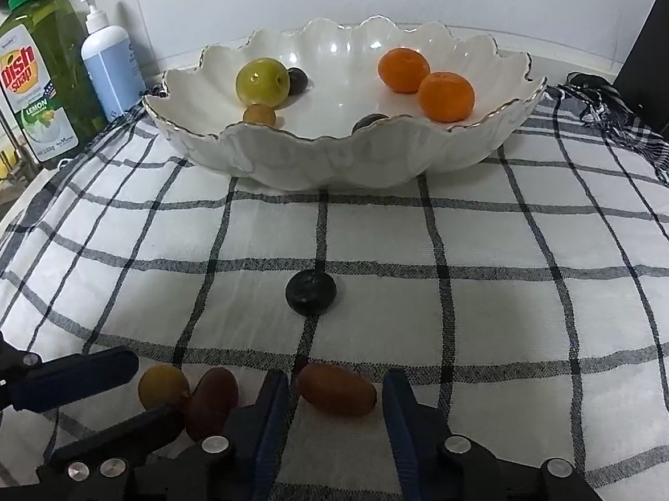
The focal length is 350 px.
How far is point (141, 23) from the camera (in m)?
0.292
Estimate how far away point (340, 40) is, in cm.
30.4
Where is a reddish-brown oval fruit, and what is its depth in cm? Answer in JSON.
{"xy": [334, 389], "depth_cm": 12.3}
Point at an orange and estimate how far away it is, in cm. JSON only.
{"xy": [404, 68], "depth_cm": 26.4}
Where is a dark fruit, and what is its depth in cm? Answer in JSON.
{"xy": [296, 76], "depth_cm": 29.1}
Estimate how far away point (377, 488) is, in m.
0.109
